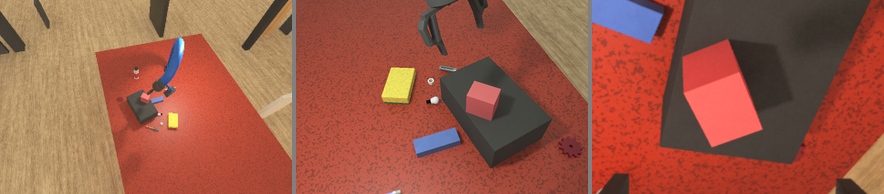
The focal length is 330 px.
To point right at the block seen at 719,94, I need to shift 0.0cm to the left and 1.0cm up.
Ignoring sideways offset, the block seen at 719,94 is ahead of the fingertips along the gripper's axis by 11.0cm.
